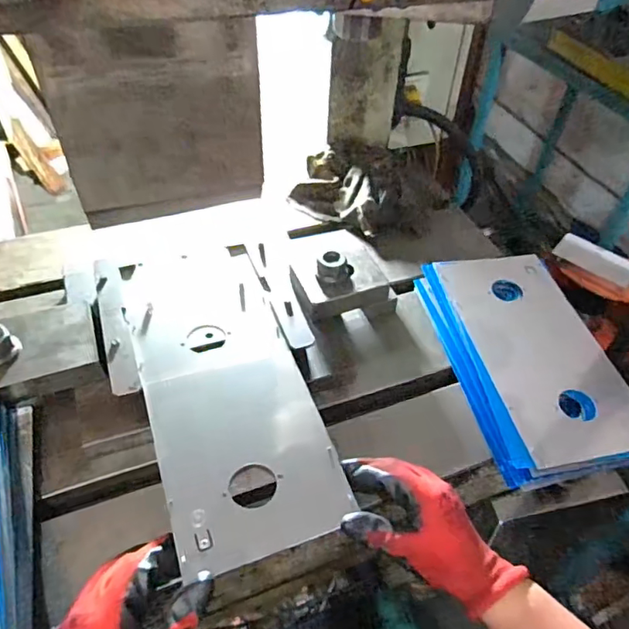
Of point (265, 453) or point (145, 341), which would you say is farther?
point (145, 341)

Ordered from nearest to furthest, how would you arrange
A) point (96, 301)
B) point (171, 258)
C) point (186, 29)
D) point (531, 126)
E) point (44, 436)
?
1. point (186, 29)
2. point (44, 436)
3. point (96, 301)
4. point (171, 258)
5. point (531, 126)

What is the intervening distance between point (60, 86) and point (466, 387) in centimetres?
45.6

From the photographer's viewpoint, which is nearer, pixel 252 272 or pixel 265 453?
pixel 265 453

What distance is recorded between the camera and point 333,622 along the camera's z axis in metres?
0.503

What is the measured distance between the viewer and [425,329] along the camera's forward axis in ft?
2.126

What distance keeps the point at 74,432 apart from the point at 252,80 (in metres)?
0.357

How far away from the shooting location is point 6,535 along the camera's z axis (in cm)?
42.4

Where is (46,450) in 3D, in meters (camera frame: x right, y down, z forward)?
(-0.250, 0.129, 0.508)

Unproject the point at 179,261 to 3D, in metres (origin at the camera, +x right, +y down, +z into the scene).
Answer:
(-0.156, -0.061, 0.637)

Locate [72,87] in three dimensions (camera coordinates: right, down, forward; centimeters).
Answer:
(-16.5, -15.5, 38.2)

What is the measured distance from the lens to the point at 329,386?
1.918 feet

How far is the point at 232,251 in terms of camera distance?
2.115ft

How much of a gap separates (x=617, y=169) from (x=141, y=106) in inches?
68.22

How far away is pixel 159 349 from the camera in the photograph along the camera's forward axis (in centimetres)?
54.1

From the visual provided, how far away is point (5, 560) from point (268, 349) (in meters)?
0.275

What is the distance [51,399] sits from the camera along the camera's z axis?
0.533 meters

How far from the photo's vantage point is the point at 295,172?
835 mm

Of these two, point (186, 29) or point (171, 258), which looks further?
point (171, 258)

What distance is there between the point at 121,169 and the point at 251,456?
10.24 inches

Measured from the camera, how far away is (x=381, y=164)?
2.625 ft

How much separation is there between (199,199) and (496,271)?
1.264ft

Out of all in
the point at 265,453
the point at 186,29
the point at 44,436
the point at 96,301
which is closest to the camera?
the point at 186,29
